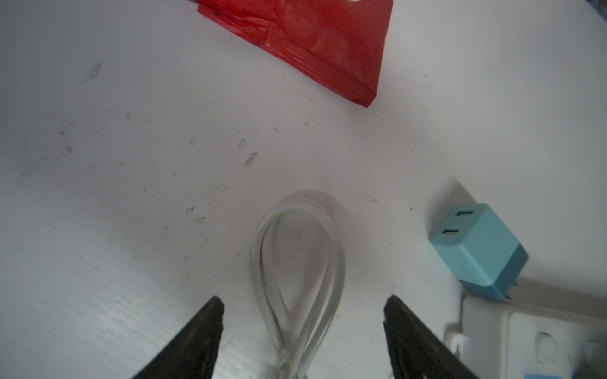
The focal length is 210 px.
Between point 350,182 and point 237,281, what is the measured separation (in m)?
0.093

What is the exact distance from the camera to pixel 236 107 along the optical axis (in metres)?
0.137

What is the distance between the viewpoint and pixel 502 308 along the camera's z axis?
0.134 m

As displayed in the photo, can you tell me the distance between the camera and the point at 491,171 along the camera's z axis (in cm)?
17.9

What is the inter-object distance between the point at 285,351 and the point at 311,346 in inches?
0.64

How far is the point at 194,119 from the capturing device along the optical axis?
0.429 feet

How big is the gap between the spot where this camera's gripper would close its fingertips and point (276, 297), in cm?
3.8

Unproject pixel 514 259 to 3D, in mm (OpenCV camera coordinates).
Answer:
(141, 46, 141)

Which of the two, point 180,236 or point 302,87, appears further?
point 302,87

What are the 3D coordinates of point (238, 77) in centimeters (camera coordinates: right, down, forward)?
(-4.2, -6.6, 14.0)

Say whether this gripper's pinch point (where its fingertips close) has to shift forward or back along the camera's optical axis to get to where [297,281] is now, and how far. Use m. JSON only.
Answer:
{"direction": "forward", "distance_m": 0.039}

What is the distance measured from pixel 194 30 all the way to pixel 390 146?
0.153 metres

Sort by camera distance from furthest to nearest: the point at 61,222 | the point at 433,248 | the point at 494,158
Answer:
1. the point at 494,158
2. the point at 433,248
3. the point at 61,222

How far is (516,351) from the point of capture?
0.128 metres

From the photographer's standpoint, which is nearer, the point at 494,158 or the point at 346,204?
the point at 346,204

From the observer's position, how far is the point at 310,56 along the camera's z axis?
0.138 metres

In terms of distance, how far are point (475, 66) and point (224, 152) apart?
225 mm

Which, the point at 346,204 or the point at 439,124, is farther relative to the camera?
the point at 439,124

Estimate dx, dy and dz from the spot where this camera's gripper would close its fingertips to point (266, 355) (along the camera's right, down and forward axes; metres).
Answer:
(-0.020, 0.042, 0.029)

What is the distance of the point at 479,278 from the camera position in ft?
0.449

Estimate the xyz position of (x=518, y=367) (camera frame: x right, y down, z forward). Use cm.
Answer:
(13.0, 10.2, 12.7)

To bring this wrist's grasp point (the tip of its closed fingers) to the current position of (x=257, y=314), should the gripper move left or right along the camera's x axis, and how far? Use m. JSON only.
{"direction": "left", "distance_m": 0.026}

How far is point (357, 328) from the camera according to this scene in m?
0.137

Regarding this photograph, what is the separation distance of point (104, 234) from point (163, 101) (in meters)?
0.076

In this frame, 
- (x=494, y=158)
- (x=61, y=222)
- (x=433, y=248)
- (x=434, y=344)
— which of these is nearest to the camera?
(x=434, y=344)

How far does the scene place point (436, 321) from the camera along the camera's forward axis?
15.2 centimetres

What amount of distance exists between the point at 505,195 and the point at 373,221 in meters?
0.126
